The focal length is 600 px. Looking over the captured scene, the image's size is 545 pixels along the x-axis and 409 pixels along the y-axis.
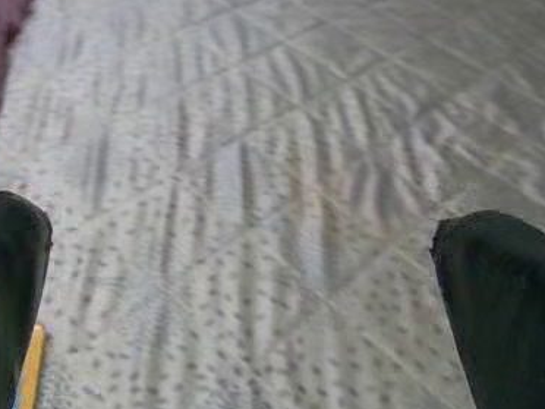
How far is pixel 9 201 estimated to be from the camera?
0.285 ft

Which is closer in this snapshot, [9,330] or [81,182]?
[9,330]

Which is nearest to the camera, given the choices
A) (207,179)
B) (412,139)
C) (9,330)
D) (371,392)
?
(9,330)

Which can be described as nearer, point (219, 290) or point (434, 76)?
point (219, 290)

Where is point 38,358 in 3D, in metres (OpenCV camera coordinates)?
(-0.164, 0.108, 0.401)

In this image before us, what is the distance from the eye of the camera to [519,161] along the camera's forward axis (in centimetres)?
70.9

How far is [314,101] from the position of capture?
0.69 m

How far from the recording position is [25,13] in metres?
0.67

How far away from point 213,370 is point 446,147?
0.40 metres

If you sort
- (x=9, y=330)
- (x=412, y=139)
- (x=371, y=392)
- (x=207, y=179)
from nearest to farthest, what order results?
(x=9, y=330), (x=371, y=392), (x=207, y=179), (x=412, y=139)

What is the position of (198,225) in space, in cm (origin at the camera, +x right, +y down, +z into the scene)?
(-6.6, 1.9, 52.8)

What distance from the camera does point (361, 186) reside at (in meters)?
0.61

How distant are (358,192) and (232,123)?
14.9 cm

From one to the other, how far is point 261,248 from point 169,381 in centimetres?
15.2

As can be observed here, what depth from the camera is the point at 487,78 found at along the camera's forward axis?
32.17 inches

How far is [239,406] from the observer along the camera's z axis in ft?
1.40

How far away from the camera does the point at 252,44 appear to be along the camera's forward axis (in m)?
0.74

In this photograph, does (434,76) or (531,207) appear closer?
(531,207)

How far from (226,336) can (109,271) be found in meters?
0.11

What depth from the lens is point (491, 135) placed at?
0.73 metres

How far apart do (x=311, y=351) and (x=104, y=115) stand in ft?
1.02

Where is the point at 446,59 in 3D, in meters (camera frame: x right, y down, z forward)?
(0.228, -0.193, 0.824)

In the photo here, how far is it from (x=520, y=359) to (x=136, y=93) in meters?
0.59
